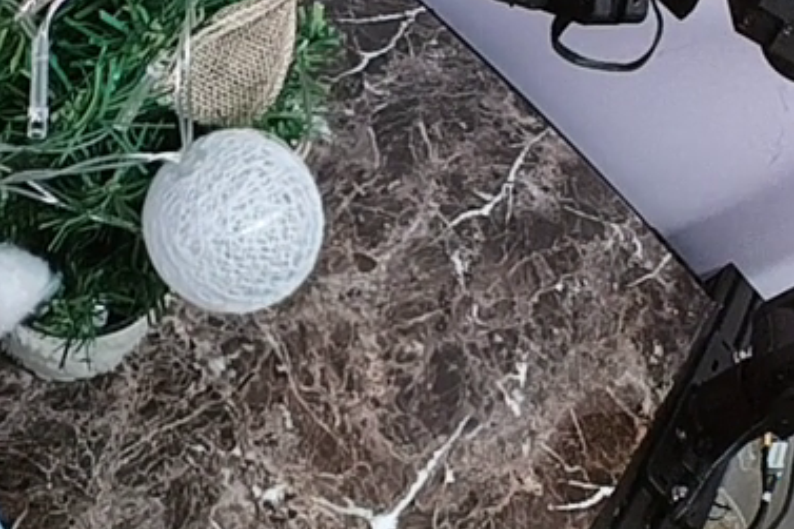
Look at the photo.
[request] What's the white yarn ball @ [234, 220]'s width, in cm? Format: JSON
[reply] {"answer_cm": 4.9}
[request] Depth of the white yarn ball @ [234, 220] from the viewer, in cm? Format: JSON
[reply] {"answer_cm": 18.4}
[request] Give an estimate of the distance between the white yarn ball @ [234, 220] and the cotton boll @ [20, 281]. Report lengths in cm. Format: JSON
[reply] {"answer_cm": 7.5}
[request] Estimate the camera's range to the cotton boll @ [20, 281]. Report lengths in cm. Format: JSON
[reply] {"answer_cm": 20.8}
